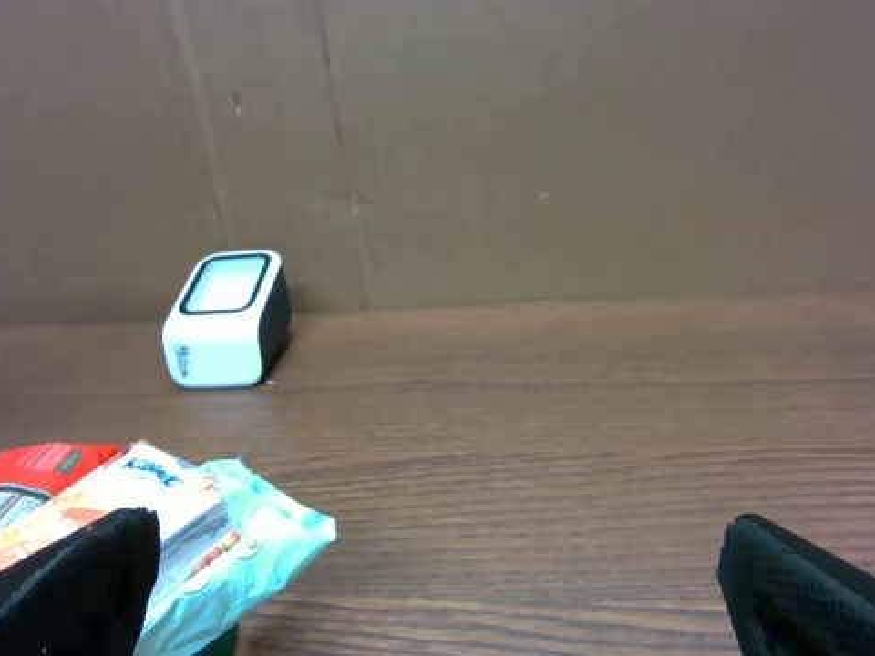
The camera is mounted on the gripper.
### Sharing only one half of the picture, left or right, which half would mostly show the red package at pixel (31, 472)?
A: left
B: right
A

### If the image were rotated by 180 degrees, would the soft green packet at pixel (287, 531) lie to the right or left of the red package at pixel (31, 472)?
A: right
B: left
B

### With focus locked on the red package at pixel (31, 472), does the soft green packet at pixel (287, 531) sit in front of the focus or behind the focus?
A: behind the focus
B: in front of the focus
B

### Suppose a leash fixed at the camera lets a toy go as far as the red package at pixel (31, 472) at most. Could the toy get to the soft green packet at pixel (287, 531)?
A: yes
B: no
A

